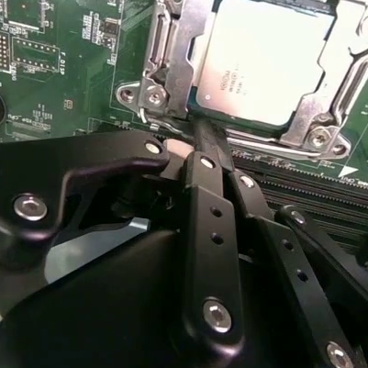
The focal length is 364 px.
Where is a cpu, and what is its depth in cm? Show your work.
Position in the image: (263, 53)
Opposite edges: (247, 119), (272, 4)
Span in the image = sqrt((272 - 247)^2 + (119 - 4)^2) = 118 px
Real span ≈ 4.4 cm
Depth = focal length * real span / span in the image = 364 * 4.4 / 118 = 13.6 cm
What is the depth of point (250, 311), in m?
0.076
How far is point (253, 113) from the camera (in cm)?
14.7
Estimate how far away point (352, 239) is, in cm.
18.1
